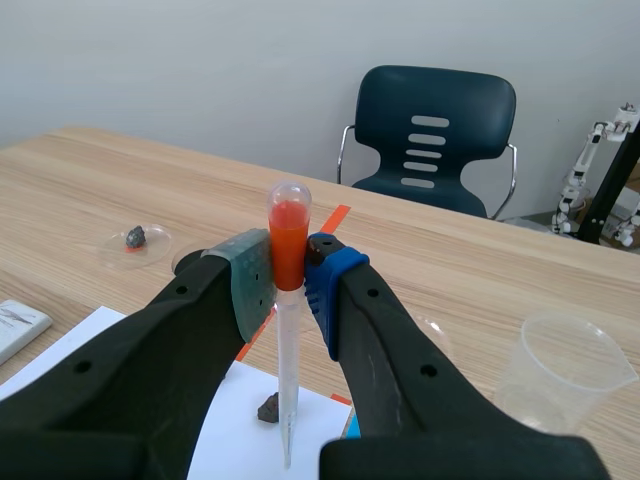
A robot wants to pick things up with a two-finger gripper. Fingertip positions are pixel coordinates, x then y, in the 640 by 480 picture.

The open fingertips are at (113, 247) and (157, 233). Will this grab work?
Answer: Yes

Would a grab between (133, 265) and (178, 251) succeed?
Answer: No

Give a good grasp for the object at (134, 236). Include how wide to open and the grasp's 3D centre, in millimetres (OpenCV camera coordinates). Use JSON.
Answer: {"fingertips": [[114, 247], [158, 235]], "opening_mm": 56, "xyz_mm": [-257, 5, 527]}

